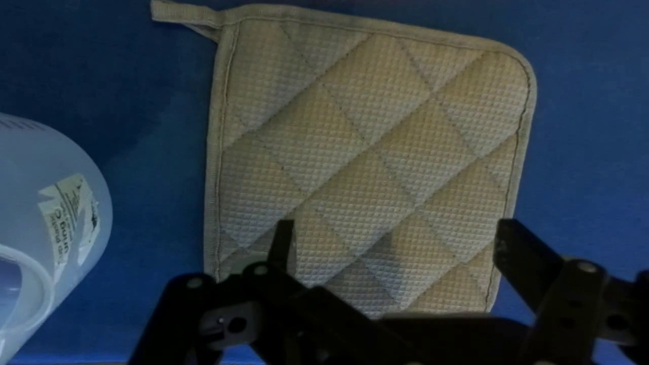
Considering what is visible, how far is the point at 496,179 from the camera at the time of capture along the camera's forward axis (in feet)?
0.860

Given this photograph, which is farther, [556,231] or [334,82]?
[556,231]

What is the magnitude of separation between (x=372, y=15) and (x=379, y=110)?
6.0cm

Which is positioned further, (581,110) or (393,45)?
(581,110)

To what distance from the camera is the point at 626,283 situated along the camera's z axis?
0.115 metres

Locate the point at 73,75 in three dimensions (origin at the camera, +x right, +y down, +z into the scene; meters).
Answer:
(-0.151, -0.066, 0.222)

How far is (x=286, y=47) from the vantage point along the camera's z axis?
0.748 feet

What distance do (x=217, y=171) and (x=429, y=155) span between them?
0.140m

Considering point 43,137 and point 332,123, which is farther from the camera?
point 332,123

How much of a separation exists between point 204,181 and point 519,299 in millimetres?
254

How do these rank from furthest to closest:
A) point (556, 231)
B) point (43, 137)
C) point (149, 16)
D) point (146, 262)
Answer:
point (556, 231)
point (146, 262)
point (149, 16)
point (43, 137)

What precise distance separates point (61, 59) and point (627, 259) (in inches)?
16.80

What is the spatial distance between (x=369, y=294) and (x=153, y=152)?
0.565 ft

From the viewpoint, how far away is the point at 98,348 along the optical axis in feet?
0.827

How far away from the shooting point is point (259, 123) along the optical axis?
0.235m

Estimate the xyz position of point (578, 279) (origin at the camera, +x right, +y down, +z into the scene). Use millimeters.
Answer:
(73, 27, 108)

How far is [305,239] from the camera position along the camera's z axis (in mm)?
248

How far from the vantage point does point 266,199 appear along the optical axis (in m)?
0.243

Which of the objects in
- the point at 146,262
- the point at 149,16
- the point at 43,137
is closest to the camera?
the point at 43,137

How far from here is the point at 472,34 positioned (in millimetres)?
245

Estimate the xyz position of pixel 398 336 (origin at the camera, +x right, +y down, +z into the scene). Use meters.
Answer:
(0.015, 0.032, 0.078)

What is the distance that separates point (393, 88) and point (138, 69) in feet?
0.520

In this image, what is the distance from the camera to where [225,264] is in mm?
245
